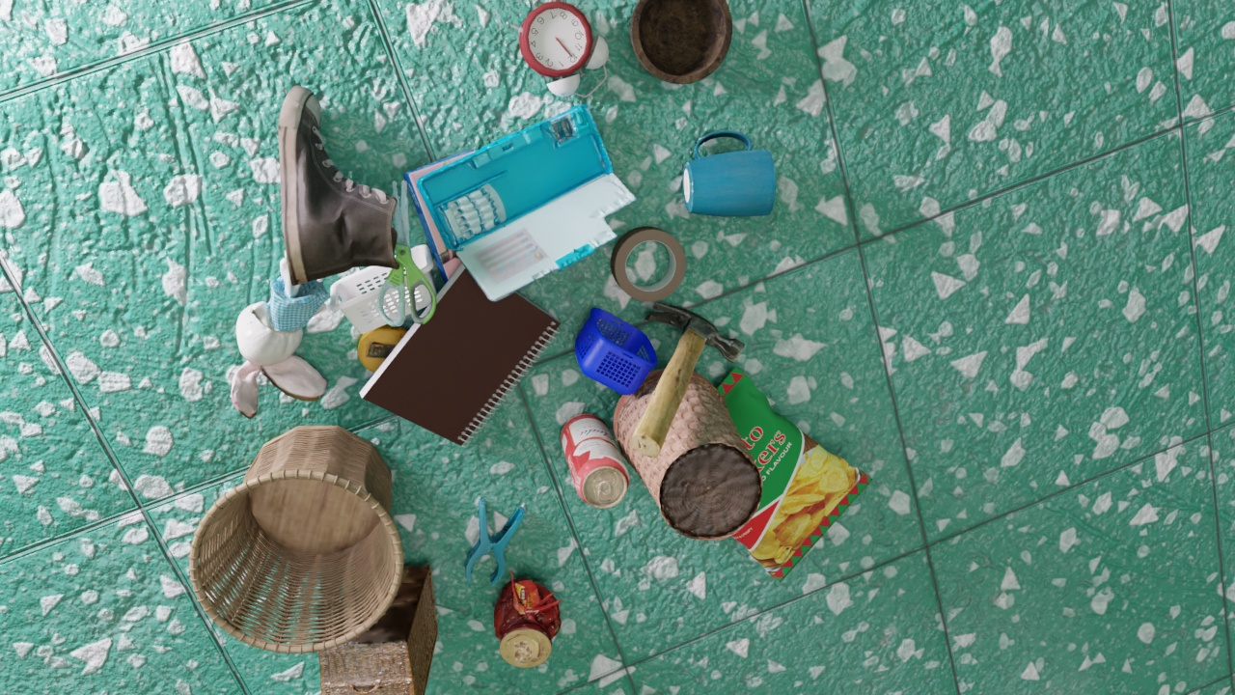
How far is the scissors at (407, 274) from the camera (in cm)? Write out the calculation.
Opposite edges: (404, 182), (403, 327)
Real size parallel to the image plane ≈ 16.7 cm
Apparent size = √((404 − 403)² + (327 − 182)²) = 145 px
Focal length ≈ 890 px
Distance = focal length × real size ÷ apparent size = 890 × 16.7 ÷ 145 = 102.5 cm
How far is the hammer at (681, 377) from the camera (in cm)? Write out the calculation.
Opposite edges: (714, 326), (630, 444)
Real size parallel to the image plane ≈ 17.1 cm
Apparent size = √((714 − 630)² + (444 − 326)²) = 145 px
Distance = focal length × real size ÷ apparent size = 890 × 17.1 ÷ 145 = 105.0 cm
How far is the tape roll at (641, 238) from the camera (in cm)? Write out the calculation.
Opposite edges: (610, 264), (685, 264)
Real size parallel to the image plane ≈ 9.7 cm
Apparent size = 685 − 610 = 75 px
Distance = focal length × real size ÷ apparent size = 890 × 9.7 ÷ 75 = 115.1 cm
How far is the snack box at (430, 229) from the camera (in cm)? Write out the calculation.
Opposite edges: (407, 172), (447, 281)
Real size parallel to the image plane ≈ 14.0 cm
Apparent size = √((447 − 407)² + (281 − 172)²) = 116 px
Distance = focal length × real size ÷ apparent size = 890 × 14.0 ÷ 116 = 107.4 cm
